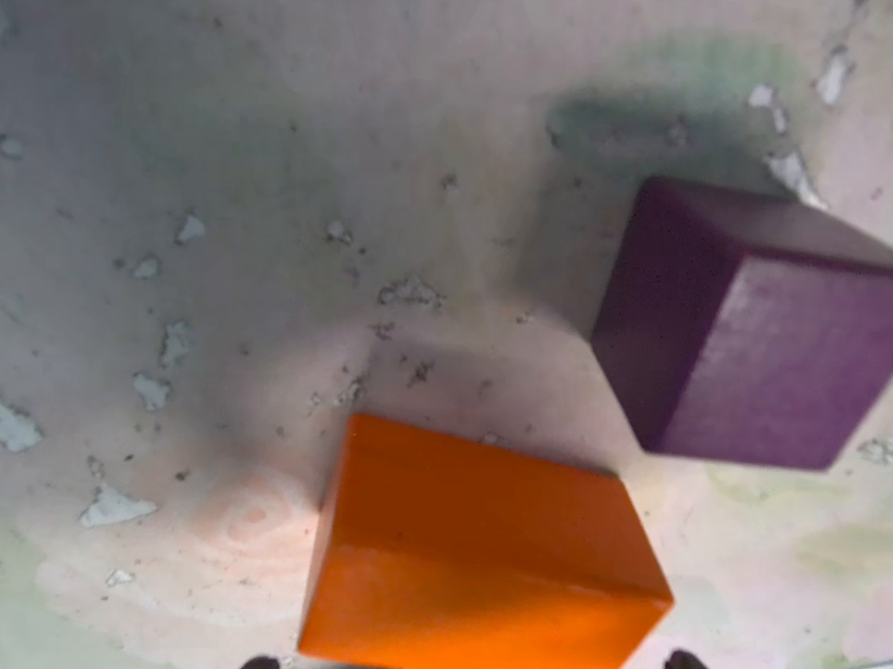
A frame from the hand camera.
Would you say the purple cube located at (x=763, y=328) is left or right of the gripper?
The answer is right.
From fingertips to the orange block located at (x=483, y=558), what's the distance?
The gap is 0.9 in.
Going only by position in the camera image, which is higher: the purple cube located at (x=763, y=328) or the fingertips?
In the camera image, the purple cube located at (x=763, y=328) appears higher than the fingertips.
